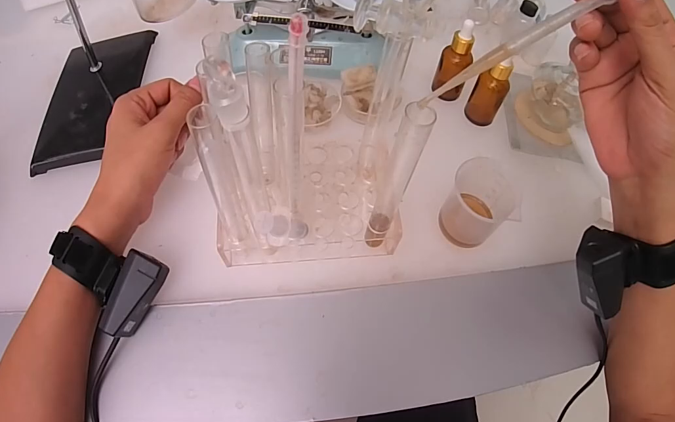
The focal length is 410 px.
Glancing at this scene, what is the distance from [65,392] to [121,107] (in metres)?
0.24

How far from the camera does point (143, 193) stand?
29.4 cm

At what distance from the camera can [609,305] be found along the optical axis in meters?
0.24

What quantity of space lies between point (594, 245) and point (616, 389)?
178 millimetres

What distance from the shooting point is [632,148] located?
0.625 feet

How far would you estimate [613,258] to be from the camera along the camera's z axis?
21.1 cm

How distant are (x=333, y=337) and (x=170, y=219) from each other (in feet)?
0.57

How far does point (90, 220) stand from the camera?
26.9 cm

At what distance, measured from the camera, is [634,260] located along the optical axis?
0.22 meters

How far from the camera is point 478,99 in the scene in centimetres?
37.7

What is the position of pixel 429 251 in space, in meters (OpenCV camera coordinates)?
(0.078, 0.034, 0.337)

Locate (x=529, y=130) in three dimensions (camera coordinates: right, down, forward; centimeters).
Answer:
(20.9, -9.2, 40.4)

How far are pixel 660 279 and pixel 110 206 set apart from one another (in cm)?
40.8

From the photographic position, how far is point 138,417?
0.877ft

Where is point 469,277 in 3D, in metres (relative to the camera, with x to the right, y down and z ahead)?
(0.114, 0.056, 0.332)

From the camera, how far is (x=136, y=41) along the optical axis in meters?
0.43

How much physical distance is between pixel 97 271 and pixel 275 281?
14.6 centimetres

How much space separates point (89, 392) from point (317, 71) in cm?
37.4
